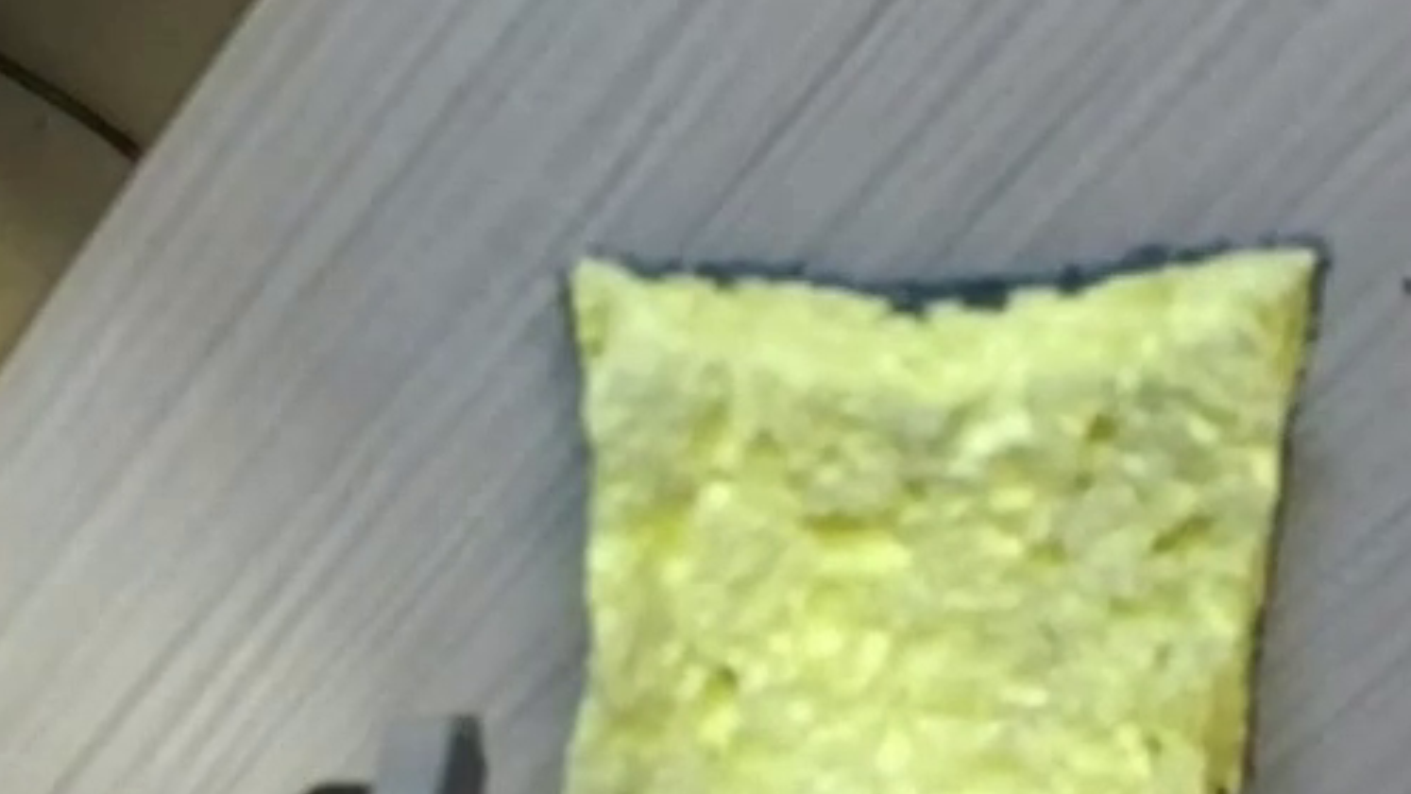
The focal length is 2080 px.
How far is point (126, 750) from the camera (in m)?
0.18
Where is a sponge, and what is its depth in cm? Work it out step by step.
Location: (927, 571)
Endpoints: (589, 656), (1248, 688)
Size in the image = sqrt((1248 - 589)^2 + (688 - 656)^2) = 660 px
Physical size: about 4.7 cm
Depth = focal length * physical size / size in the image = 2080 * 4.7 / 660 = 14.8 cm
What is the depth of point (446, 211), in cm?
15.5
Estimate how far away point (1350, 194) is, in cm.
15.1
